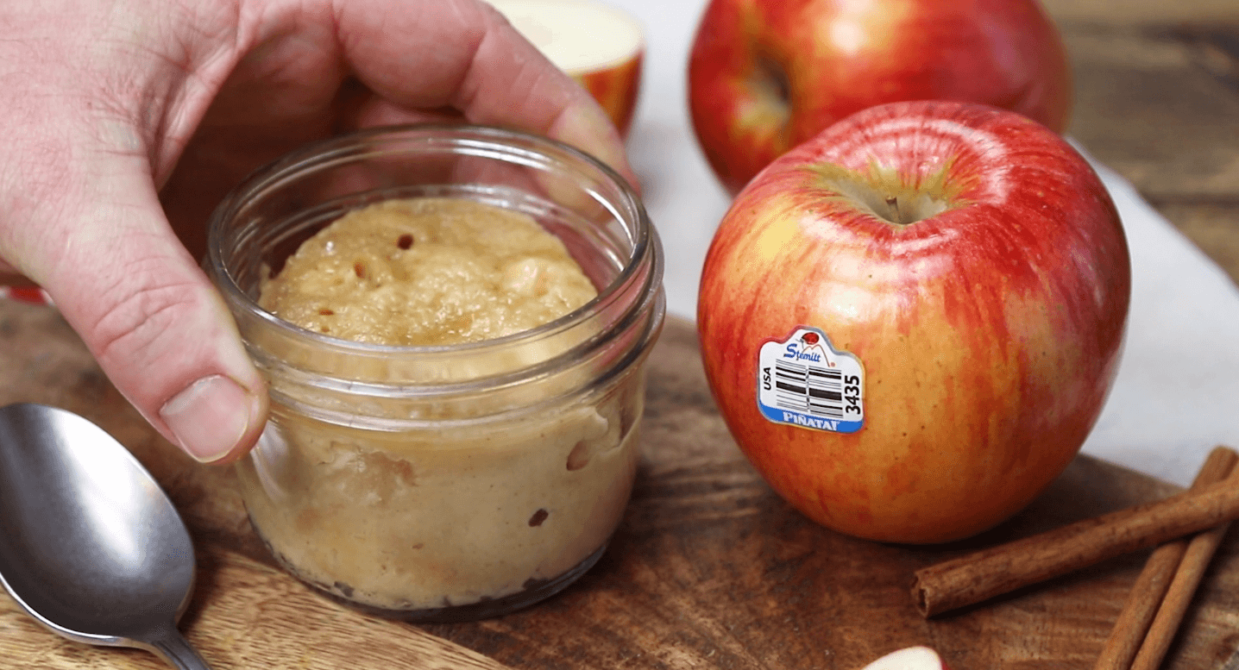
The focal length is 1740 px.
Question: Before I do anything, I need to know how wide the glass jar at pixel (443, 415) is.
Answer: approximately 3.1 inches

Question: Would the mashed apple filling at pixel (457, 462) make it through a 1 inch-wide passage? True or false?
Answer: false

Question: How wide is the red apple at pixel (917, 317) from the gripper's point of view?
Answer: approximately 2.9 inches

